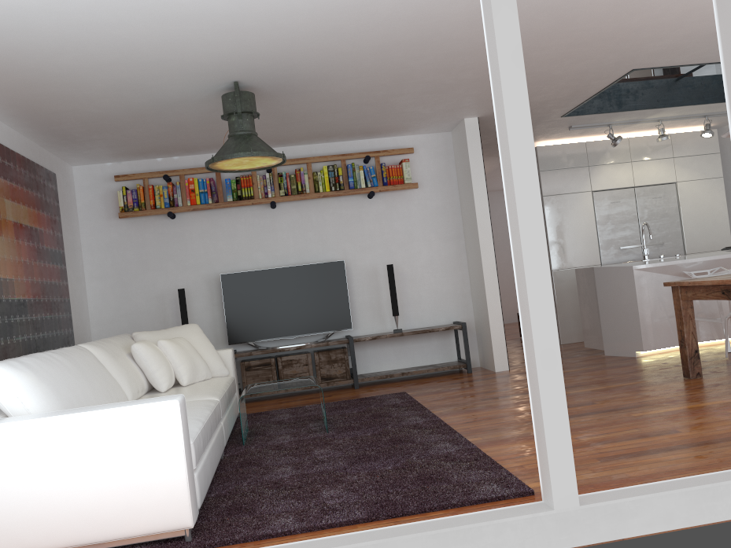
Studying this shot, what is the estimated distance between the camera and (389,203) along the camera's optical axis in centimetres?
728

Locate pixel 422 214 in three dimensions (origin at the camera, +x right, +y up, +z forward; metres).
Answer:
(0.59, 0.63, 7.32)

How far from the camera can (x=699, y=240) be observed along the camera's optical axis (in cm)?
870

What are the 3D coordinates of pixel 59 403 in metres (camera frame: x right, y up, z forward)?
(-1.38, -0.58, 3.16)

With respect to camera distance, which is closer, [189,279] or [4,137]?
[4,137]

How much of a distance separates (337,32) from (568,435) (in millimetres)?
2887

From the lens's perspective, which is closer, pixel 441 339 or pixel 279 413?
pixel 279 413

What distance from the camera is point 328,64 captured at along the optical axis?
4.75m

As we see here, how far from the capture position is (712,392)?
15.0 ft

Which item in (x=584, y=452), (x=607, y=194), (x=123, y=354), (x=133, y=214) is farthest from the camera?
(x=607, y=194)

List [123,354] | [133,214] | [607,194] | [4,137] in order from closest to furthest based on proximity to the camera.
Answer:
[123,354]
[4,137]
[133,214]
[607,194]

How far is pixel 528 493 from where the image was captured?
2.94m

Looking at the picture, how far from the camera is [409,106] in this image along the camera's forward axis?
6.14 m

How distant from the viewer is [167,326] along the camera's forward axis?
6979 mm

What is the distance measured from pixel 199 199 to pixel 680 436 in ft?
16.0

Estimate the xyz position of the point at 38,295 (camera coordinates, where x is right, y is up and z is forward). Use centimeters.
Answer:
(-257, -17, 552)

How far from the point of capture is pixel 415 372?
22.6 feet

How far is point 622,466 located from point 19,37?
3.75 meters

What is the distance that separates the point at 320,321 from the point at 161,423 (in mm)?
4146

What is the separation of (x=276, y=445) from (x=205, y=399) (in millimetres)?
548

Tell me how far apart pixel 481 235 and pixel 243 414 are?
10.1 feet

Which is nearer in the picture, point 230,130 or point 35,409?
point 35,409

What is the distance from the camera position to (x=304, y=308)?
695cm
